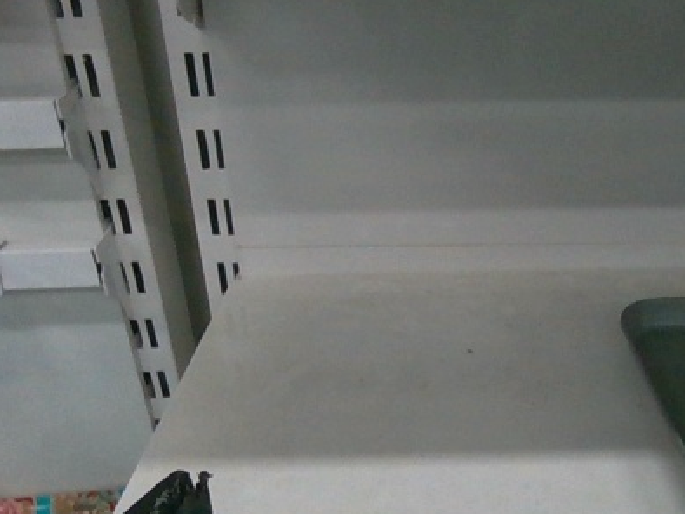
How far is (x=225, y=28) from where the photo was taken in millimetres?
466

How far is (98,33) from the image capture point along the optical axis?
0.477 meters

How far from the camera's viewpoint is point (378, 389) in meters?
0.388

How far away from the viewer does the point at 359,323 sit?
18.00 inches

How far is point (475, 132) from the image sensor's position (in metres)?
0.480

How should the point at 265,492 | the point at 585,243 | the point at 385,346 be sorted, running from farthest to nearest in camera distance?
the point at 585,243, the point at 385,346, the point at 265,492

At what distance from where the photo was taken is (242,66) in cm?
47.5

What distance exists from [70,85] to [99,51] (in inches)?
1.19

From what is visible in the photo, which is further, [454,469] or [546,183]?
[546,183]

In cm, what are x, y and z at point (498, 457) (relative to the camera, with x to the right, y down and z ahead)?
(7.4, 9.7, 32.6)

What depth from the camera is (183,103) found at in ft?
1.598

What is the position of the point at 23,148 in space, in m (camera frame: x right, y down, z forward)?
(-0.210, -0.071, 0.497)

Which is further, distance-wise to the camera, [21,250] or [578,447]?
[21,250]

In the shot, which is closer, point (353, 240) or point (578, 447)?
point (578, 447)

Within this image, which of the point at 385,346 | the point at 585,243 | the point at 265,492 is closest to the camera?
the point at 265,492

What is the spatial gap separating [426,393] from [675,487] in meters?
0.138

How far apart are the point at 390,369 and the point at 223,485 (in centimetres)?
12.3

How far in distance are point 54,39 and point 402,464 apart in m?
0.343

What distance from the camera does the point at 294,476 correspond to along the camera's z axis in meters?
0.326

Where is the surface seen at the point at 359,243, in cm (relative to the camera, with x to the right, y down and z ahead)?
(1.2, -0.9, 51.8)

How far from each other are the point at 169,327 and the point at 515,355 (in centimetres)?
28.8

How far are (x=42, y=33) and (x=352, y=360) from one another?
0.281m

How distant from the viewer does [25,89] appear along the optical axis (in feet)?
1.590
